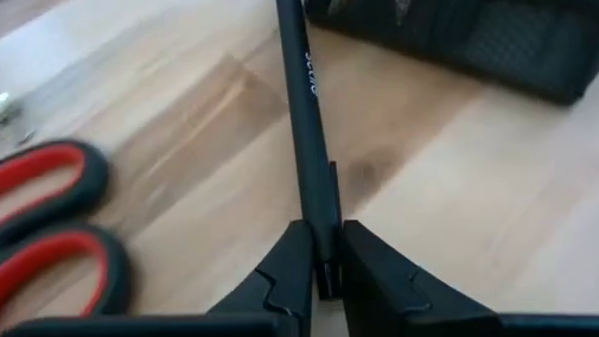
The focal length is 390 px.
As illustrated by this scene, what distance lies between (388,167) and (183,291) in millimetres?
68

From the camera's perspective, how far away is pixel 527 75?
4.58 inches

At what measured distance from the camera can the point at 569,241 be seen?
0.094 meters

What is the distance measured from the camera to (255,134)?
4.97 inches

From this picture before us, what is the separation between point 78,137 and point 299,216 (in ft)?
0.280

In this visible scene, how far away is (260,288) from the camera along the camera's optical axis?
0.067 m

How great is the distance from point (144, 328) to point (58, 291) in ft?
0.305

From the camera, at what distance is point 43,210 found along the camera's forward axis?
0.381 feet

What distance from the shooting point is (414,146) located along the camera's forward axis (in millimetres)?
116

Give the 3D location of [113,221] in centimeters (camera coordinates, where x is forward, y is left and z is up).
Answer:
(11.7, 5.7, -1.6)

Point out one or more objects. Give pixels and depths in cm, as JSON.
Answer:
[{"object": "black pen", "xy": [303, 100], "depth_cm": 11.9}, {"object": "red-handled scissors", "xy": [13, 237], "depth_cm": 11.5}]

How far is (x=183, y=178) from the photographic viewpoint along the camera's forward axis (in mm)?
121

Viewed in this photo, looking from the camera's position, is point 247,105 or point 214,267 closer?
point 214,267

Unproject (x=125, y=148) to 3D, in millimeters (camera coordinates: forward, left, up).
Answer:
(129, 59, 7)

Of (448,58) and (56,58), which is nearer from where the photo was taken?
(448,58)

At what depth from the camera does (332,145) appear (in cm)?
12.1

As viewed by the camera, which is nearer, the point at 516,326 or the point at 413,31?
the point at 516,326
